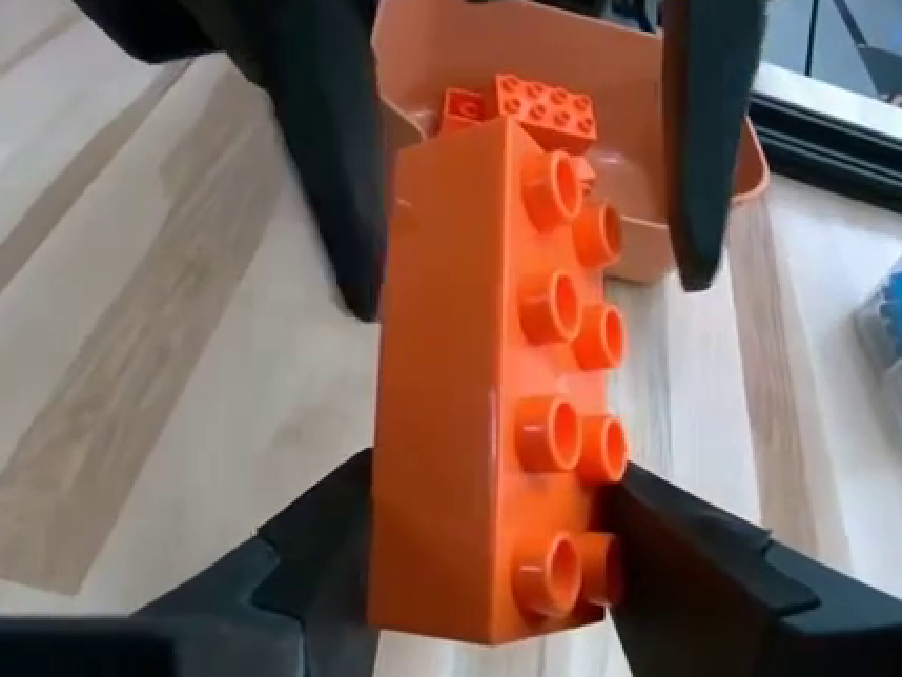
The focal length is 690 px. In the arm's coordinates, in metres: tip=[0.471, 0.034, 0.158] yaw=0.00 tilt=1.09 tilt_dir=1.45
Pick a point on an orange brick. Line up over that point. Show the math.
Orange brick: pixel (495, 392)
Where the gripper would land: (501, 484)
Error right in the image ≈ -0.009 m
Error up in the image ≈ -0.004 m
Image right, in the arm's axes = (cos(yaw), sin(yaw)) = (cos(0.00), sin(0.00)) = (1.000, 0.000)
Image up, in the arm's axes = (-sin(yaw), cos(yaw)) = (0.000, 1.000)
Move = error right · image right + error up · image up = -0.009 · (1.000, 0.000) + (-0.004) · (0.000, 1.000) = (-0.009, -0.004) m
New position = tip + move = (0.471, 0.034) + (-0.009, -0.004) = (0.462, 0.030) m
Distance to move = √((-0.009)² + (-0.004)²) = 0.010 m
Lined up already (within 0.02 m)? 0.010 < 0.02, so yes
